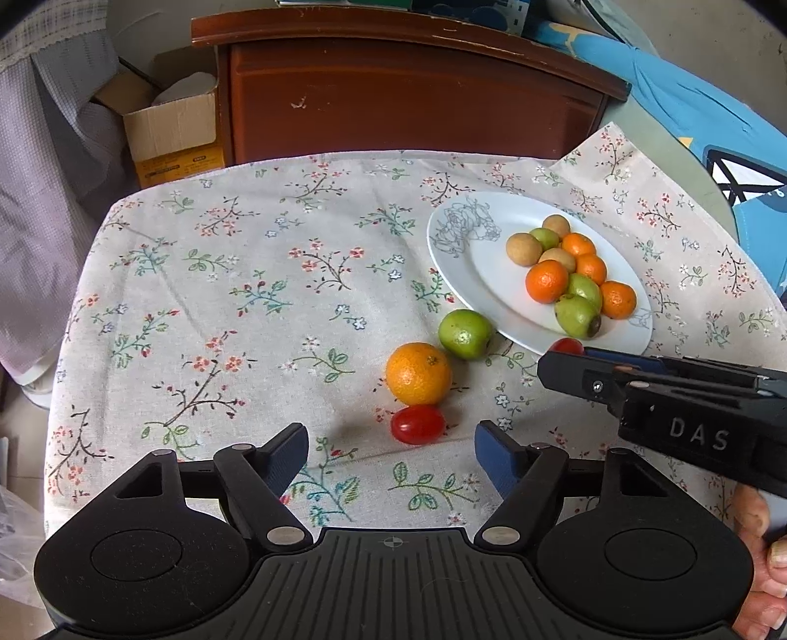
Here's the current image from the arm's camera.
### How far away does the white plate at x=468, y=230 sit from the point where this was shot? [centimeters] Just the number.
29.2

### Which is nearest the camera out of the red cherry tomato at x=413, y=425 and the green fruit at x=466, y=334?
red cherry tomato

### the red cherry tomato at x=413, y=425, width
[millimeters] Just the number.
19

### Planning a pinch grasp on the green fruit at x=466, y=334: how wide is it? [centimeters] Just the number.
3.1

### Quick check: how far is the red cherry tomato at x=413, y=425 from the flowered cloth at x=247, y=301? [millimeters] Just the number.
135

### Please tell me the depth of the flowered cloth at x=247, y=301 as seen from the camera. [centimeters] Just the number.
22.6

